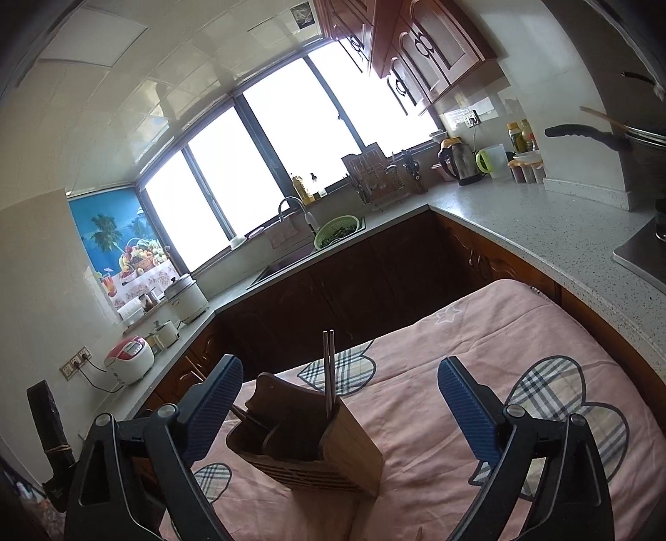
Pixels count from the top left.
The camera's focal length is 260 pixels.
[INFO] proximity winner the table @ (479, 333) vs the spot at (192, 303): The table @ (479, 333).
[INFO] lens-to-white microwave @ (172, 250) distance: Not in the image.
[INFO] farther from viewpoint the holder @ (308, 450) vs the spot at (157, 279): The spot at (157, 279).
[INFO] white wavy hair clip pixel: No white wavy hair clip visible.
